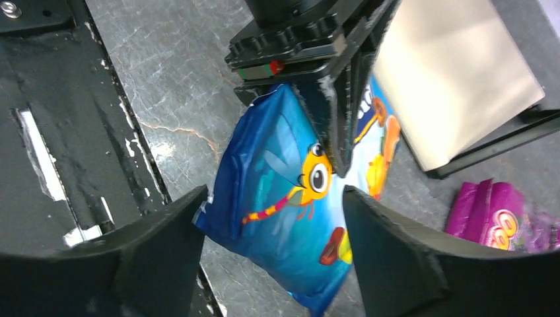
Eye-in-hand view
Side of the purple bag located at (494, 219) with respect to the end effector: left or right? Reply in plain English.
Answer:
With respect to the fingers, the purple bag located at (494, 219) is located on the right.
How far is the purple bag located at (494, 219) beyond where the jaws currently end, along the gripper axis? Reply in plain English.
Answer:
Moving straight along its axis, the tool tip reaches the level of the purple bag located at (494, 219) after 1.9 inches.
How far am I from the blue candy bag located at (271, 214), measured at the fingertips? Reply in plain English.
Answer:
Distance from the claw tips to the blue candy bag located at (271, 214) is estimated at 0.5 inches.
